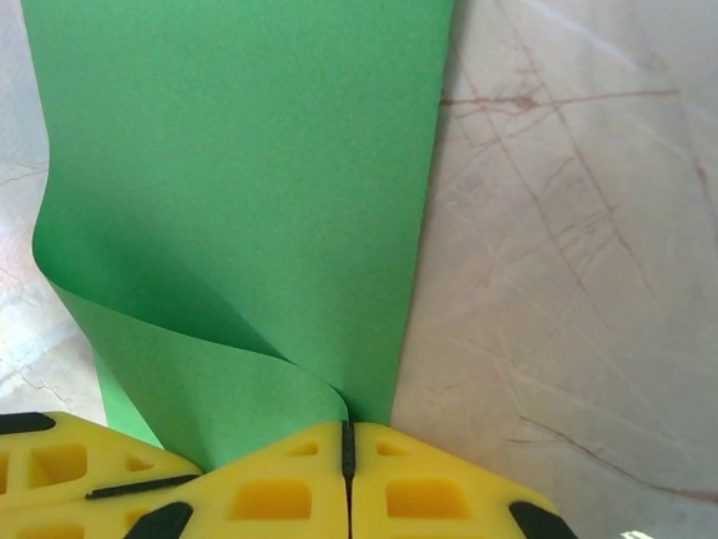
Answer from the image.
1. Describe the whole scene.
A green sheet, which looks like paper, lies on a pale, marble-like surface with reddish-brown veins. Part of the sheet is curled over near the yellow gripper jaws at the bottom of the view. Light reflects off parts of the pale surface.
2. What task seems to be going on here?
Folding a sheet of paper
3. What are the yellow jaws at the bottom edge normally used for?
Gripping and holding objects
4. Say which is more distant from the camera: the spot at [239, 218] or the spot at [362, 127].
The spot at [239, 218]
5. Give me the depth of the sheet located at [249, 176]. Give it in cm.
Roughly 8.3 cm
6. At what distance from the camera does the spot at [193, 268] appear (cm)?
Roughly 10.1 cm
